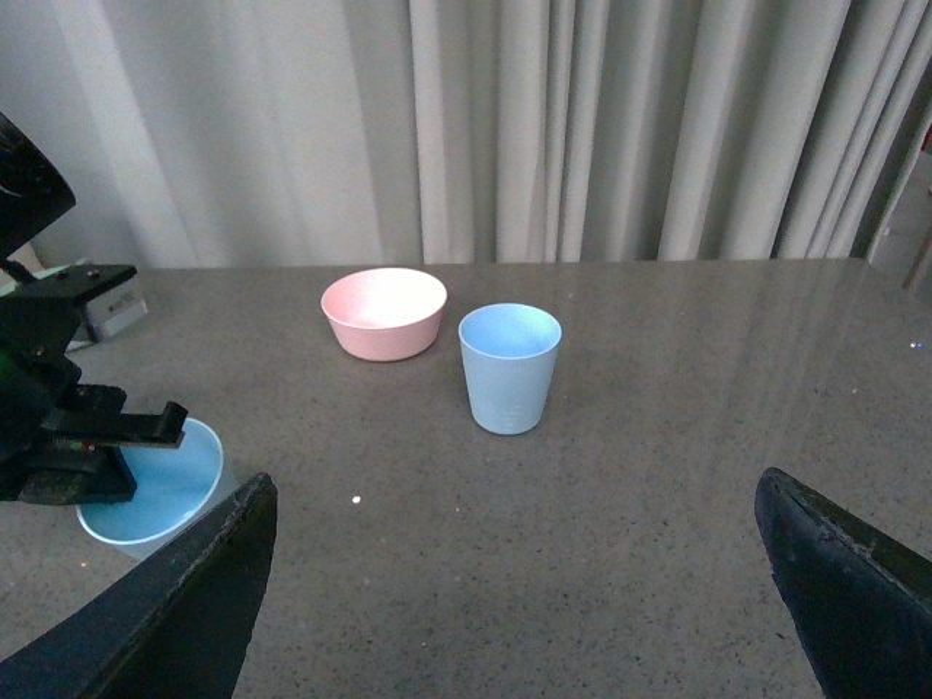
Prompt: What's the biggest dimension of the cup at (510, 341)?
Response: About 10.4 cm

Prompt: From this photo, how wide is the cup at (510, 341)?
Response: About 6.4 cm

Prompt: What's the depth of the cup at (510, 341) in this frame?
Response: About 47.4 cm

